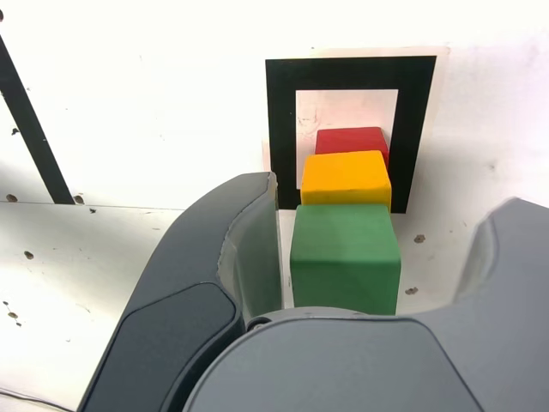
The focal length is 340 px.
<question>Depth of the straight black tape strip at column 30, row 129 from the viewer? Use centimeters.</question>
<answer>24.8 cm</answer>
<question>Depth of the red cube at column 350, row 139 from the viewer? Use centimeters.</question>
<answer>20.0 cm</answer>
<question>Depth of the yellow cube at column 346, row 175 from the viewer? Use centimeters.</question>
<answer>15.1 cm</answer>
